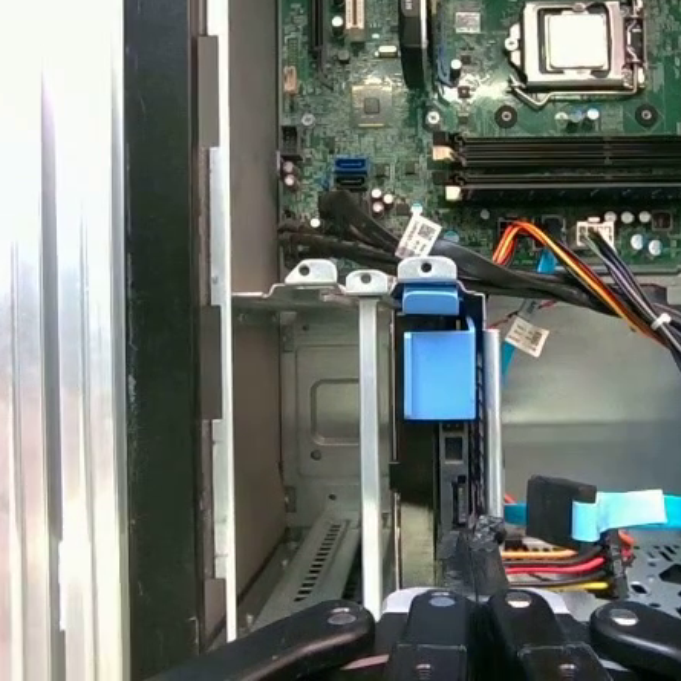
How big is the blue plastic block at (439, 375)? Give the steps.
Actual span ≈ 2.6 cm
Edges: (439, 332), (439, 420)
Span in pixels = 420 − 332 = 88 px
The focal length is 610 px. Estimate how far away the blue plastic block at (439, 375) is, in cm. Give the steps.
Depth = focal length × actual span ÷ span in pixels = 610 × 2.6 ÷ 88 = 18.0 cm
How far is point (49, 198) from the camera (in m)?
0.336
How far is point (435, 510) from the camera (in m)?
0.184
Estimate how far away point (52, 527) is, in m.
0.334
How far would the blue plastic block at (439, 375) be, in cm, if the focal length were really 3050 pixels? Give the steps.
Depth = focal length × actual span ÷ span in pixels = 3050 × 2.6 ÷ 88 = 90.1 cm
